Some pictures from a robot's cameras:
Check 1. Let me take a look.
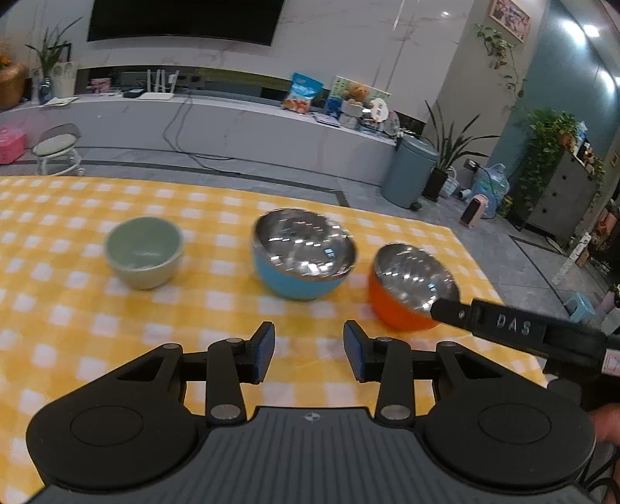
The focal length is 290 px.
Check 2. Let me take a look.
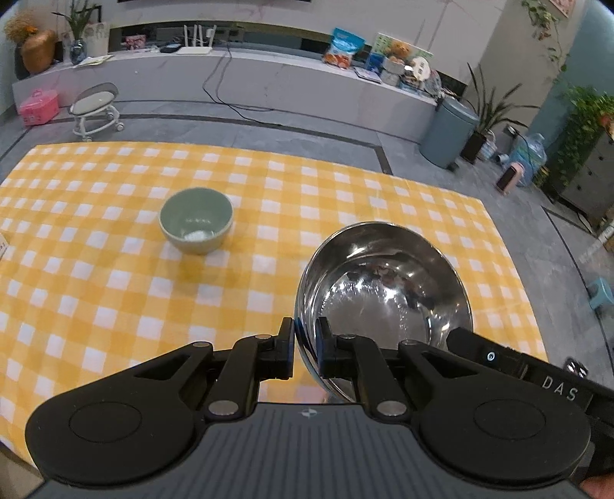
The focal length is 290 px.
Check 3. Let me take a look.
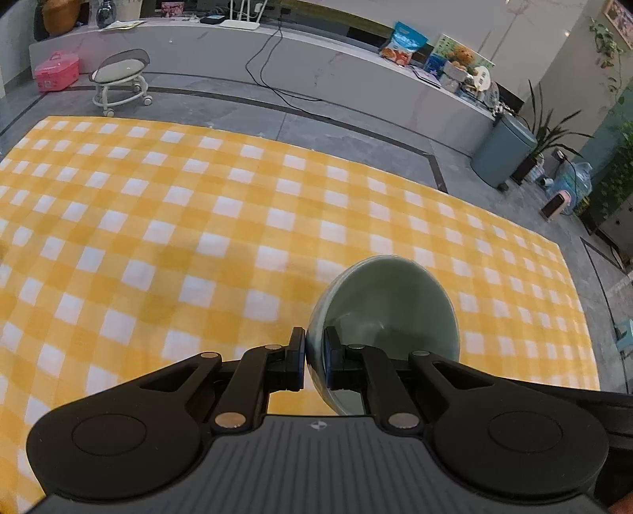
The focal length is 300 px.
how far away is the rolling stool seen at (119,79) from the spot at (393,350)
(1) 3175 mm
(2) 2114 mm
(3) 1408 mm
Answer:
(3)
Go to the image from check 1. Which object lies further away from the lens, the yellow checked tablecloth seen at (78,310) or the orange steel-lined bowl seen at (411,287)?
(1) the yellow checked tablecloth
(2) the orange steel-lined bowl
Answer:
(2)
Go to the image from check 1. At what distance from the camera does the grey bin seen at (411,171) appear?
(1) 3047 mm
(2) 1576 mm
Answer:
(2)
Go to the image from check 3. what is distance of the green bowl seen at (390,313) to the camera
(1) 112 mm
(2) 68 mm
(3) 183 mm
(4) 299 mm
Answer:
(3)
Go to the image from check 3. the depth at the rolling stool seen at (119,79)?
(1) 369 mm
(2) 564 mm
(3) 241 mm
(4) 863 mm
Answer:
(4)
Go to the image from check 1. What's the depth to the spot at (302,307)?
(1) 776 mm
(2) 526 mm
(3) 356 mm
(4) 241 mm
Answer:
(3)
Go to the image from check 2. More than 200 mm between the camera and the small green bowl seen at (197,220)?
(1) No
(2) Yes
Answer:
(2)
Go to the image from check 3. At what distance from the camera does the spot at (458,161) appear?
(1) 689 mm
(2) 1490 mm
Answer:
(2)
